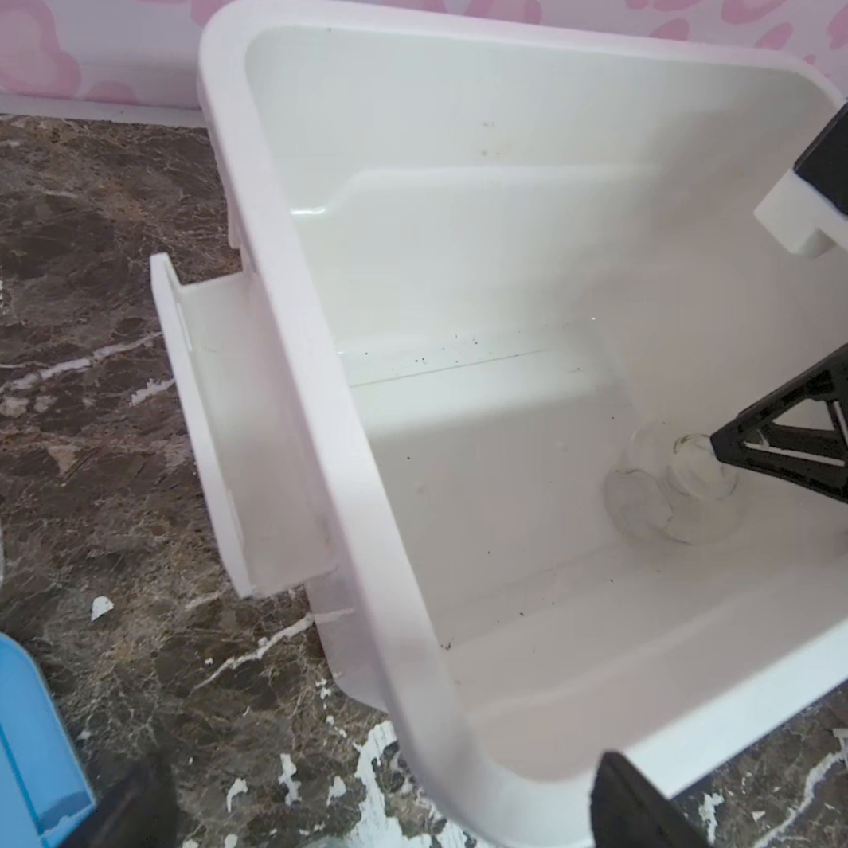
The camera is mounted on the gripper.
How far must the end effector travel sideways and vertically to aim directly at the white bin seen at 513,283, in cm? Positive means right and down.
Answer: 9.1, -3.7
how far ahead along the gripper direction is the white bin seen at 513,283
(in cm)
Answer: 29.8
